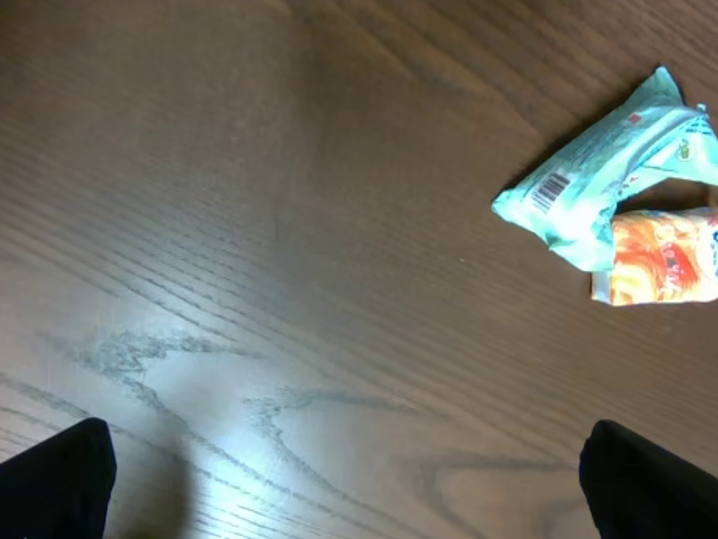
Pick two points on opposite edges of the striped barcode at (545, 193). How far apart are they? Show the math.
Actual size ≈ 2.2 cm
Edge pixels: (536, 206), (561, 174)
Size in pixels = sqrt((561 - 536)^2 + (206 - 174)^2) = 41 px
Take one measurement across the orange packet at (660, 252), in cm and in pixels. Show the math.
Actual size ≈ 5.3 cm
Edge pixels: (659, 212), (663, 303)
Size in pixels = sqrt((663 - 659)^2 + (303 - 212)^2) = 91 px
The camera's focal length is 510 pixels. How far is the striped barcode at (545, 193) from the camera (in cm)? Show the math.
Depth = focal length * actual size / size in pixels = 510 * 2.2 / 41 = 27.4 cm
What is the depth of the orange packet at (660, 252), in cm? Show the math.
Depth = focal length * actual size / size in pixels = 510 * 5.3 / 91 = 29.7 cm
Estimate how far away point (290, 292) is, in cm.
29.7
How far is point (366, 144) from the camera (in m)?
0.29
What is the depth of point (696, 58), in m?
0.30
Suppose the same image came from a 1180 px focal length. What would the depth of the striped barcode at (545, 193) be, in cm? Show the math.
Depth = focal length * actual size / size in pixels = 1180 * 2.2 / 41 = 63.3 cm
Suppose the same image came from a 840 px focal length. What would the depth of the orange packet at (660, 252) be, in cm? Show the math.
Depth = focal length * actual size / size in pixels = 840 * 5.3 / 91 = 48.9 cm
